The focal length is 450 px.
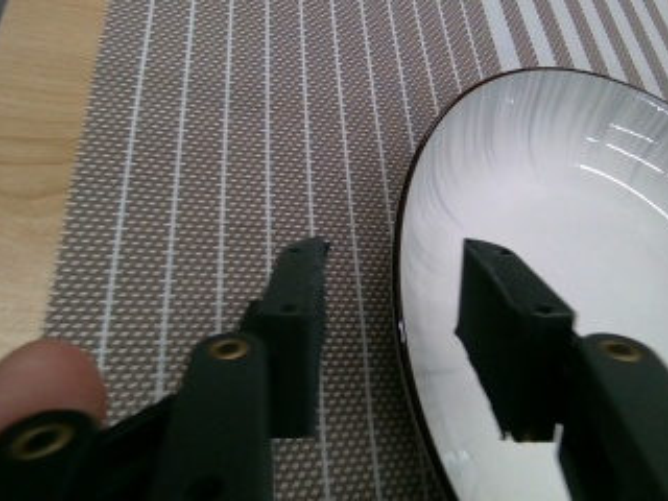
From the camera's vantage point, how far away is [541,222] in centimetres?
15.7

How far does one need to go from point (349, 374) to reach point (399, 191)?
6.2cm

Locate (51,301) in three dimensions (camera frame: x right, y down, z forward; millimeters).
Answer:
(-65, 12, 107)

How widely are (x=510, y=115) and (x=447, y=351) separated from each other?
0.085m

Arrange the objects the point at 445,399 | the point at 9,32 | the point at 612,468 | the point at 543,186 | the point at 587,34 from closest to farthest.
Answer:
the point at 612,468
the point at 445,399
the point at 9,32
the point at 543,186
the point at 587,34

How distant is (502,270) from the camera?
0.081 m

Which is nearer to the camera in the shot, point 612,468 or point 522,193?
point 612,468

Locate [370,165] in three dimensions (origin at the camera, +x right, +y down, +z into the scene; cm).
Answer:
(1.2, -2.8, 14.8)

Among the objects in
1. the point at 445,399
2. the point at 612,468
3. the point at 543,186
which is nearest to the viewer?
the point at 612,468

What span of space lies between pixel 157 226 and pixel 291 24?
0.305ft

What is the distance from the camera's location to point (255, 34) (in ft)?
0.517

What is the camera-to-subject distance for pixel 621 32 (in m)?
0.237

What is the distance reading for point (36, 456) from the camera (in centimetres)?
5.2

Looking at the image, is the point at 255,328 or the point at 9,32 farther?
the point at 9,32

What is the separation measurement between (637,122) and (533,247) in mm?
65

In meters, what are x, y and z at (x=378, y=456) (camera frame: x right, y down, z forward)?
(0.011, 0.051, 0.112)

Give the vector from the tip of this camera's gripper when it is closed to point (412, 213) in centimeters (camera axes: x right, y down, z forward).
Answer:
(0.2, -1.6, -1.4)

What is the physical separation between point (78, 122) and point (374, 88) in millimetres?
95

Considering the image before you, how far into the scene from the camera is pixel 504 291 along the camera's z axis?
0.075m

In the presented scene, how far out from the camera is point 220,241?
0.124 metres

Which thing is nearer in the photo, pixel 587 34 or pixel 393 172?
pixel 393 172

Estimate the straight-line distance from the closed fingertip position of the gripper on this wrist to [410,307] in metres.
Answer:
0.009

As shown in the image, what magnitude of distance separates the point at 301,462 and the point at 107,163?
92 mm

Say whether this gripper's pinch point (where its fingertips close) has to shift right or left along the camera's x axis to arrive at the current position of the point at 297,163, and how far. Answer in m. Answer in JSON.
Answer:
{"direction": "left", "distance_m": 0.026}

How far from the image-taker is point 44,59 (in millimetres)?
131

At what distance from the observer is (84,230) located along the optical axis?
115mm

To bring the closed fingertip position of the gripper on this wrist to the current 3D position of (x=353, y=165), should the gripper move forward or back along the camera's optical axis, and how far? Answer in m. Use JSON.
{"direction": "forward", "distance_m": 0.034}
